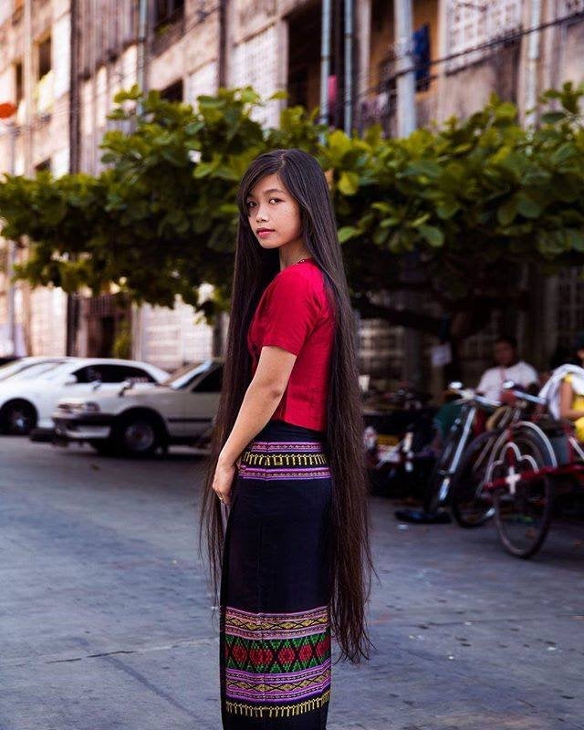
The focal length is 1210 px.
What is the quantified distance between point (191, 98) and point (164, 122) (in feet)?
49.2

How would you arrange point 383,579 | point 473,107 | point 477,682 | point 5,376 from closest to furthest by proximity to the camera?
point 477,682, point 383,579, point 473,107, point 5,376

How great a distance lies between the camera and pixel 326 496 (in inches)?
135

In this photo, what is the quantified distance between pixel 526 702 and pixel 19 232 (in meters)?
10.2

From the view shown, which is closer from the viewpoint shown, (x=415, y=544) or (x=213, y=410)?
(x=415, y=544)

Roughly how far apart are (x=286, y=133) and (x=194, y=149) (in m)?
0.87

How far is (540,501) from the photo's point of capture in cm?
848

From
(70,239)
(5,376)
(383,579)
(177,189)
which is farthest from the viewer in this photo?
(5,376)

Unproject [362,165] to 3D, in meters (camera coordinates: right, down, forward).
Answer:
(0.62, -1.74, 10.55)

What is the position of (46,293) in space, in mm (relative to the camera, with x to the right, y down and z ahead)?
(-7217, -2102, 35562)

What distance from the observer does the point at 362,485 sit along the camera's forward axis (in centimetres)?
354

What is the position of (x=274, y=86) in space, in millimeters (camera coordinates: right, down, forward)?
(-332, -5205, 22625)

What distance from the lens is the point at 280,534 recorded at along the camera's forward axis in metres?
3.33

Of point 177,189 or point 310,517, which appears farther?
point 177,189

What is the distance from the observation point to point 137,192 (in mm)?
11898

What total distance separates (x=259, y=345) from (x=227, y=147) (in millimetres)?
8110

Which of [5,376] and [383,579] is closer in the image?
[383,579]

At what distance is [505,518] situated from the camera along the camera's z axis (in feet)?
29.3

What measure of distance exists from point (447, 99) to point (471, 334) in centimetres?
465

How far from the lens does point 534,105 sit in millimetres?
14828

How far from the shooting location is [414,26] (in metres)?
18.4

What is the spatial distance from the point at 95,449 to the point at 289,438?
15.9 metres

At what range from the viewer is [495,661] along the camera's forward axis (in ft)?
18.0
